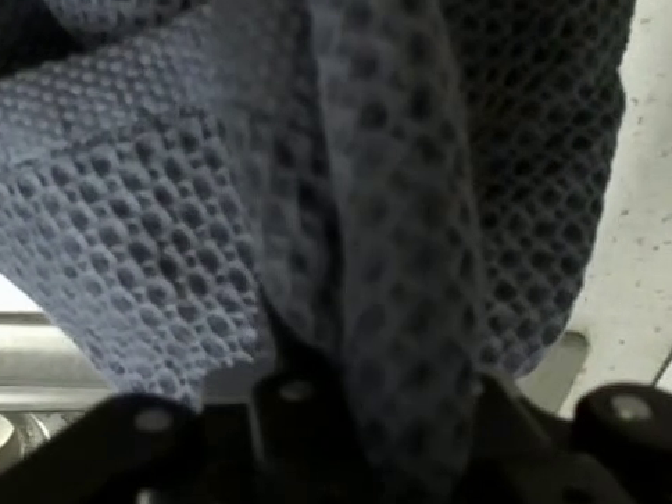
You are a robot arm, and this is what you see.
What's the z-distance of the spot at pixel (653, 326) from the camera?
Answer: 39.9 cm
whats closer to the camera the spot at pixel (61, 451) or the spot at pixel (629, 393)
Answer: the spot at pixel (61, 451)
What's the camera depth reading for the spot at pixel (460, 211)?
Answer: 11.9 cm
